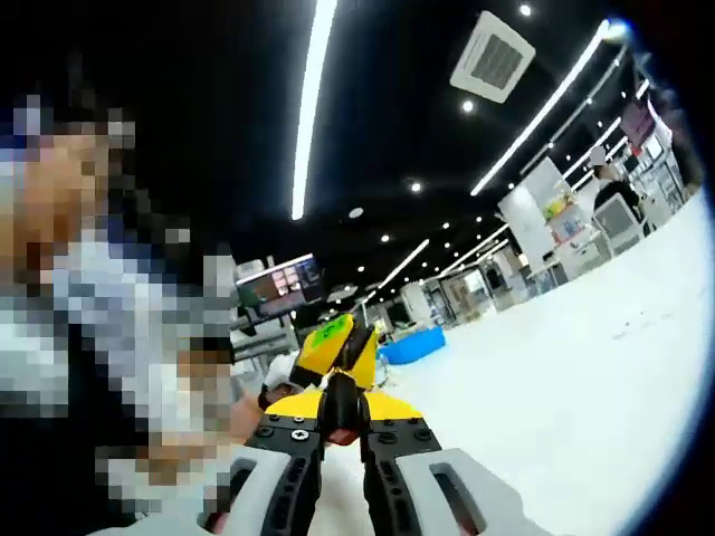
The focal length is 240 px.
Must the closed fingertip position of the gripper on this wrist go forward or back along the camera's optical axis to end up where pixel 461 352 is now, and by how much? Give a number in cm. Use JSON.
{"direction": "forward", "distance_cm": 54.7}

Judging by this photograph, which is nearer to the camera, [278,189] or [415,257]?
[278,189]

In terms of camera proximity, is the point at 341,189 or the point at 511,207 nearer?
the point at 341,189

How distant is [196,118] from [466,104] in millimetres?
3140

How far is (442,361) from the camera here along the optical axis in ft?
2.237

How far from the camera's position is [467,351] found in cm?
64.3

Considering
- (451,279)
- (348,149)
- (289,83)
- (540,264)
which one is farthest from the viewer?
(451,279)

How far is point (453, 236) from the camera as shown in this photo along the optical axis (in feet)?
17.566

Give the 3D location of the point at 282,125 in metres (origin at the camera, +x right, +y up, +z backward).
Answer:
(-0.687, 1.595, -1.971)

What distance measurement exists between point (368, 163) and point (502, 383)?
10.272 feet

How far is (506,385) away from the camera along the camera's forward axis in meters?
0.273

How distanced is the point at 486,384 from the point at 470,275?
220.13 inches

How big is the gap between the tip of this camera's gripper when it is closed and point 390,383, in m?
0.612

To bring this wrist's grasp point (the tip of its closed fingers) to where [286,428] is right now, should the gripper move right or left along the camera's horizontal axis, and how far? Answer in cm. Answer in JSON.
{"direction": "left", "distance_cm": 3.5}

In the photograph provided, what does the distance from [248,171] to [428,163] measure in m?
2.561

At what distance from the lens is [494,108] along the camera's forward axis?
85.72 inches

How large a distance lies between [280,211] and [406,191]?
2.048 metres

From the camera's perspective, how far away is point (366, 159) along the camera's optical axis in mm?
2811

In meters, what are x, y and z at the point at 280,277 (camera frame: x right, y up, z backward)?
(-0.514, 0.024, -1.733)

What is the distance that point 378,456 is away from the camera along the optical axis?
0.063 metres

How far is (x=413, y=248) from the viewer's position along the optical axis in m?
5.453

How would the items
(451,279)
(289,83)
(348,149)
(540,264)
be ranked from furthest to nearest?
(451,279), (540,264), (348,149), (289,83)

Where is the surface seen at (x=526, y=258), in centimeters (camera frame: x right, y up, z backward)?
(395.5, 49.5, -414.3)

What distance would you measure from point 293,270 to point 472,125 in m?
3.163

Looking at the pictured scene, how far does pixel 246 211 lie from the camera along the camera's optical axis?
9.640 ft

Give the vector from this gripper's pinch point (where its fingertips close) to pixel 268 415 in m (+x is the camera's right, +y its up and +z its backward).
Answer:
(-0.044, 0.000, 0.046)

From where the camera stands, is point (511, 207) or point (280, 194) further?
point (511, 207)
